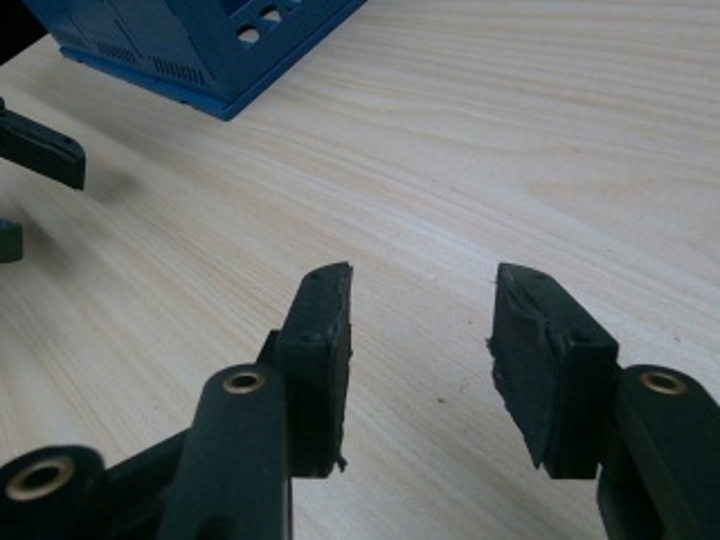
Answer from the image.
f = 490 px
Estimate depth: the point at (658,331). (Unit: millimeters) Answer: 137 mm
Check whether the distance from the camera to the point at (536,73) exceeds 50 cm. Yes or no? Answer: no
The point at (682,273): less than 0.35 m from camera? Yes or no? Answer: yes
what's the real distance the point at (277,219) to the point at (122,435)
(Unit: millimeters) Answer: 102 mm
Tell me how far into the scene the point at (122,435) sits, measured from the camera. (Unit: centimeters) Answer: 17.3 cm
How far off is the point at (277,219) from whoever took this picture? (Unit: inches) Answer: 8.5 in
